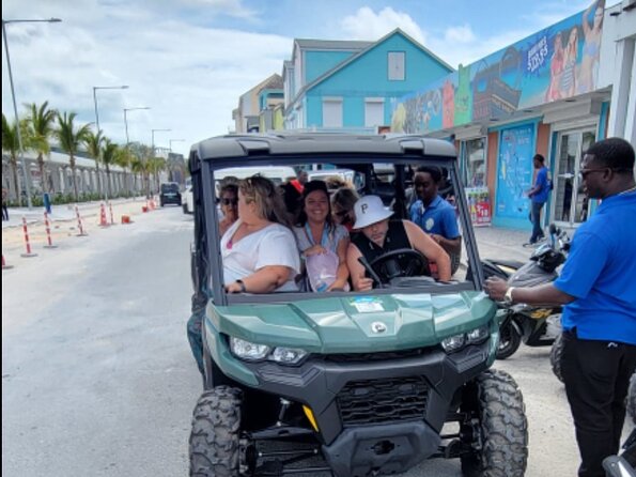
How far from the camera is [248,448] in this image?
248cm

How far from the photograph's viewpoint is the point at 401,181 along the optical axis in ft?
15.5

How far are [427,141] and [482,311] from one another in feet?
3.55

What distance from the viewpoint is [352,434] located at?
2254 millimetres

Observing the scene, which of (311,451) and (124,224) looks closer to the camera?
(311,451)

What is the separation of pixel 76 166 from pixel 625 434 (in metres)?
59.2

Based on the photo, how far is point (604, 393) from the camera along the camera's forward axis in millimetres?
2413

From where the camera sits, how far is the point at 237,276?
3.09 m

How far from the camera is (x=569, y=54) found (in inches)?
365

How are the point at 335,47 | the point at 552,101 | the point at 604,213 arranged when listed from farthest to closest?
the point at 335,47
the point at 552,101
the point at 604,213

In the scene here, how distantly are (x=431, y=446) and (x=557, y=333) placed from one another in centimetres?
254

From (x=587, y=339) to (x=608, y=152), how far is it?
0.96m

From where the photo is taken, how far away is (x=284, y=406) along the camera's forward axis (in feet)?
8.49

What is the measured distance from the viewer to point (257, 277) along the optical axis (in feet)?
9.44

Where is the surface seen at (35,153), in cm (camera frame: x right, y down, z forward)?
(-2210, -666, 3785)

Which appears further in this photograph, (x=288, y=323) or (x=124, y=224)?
(x=124, y=224)

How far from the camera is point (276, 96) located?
53519 millimetres

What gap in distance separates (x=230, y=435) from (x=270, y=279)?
3.02ft

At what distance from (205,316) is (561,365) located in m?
2.08

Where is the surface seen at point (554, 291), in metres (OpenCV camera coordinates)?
(1.23, 0.28, 2.43)

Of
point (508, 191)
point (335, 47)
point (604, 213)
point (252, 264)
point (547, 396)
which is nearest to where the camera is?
point (604, 213)

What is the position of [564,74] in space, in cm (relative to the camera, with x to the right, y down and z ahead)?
(501, -333, 945)

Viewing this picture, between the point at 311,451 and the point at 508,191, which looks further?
the point at 508,191
